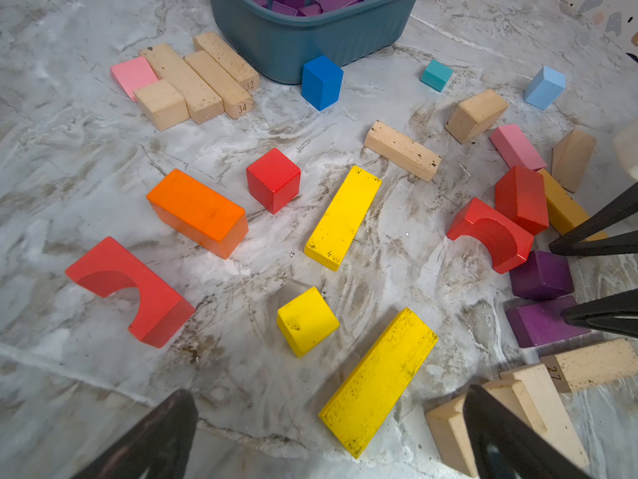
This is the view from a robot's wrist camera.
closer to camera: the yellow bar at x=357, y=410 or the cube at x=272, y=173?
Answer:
yellow bar
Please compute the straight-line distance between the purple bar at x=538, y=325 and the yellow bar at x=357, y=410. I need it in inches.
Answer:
6.0
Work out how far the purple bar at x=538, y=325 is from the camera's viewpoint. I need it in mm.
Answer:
203
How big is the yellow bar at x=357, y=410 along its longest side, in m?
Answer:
0.086
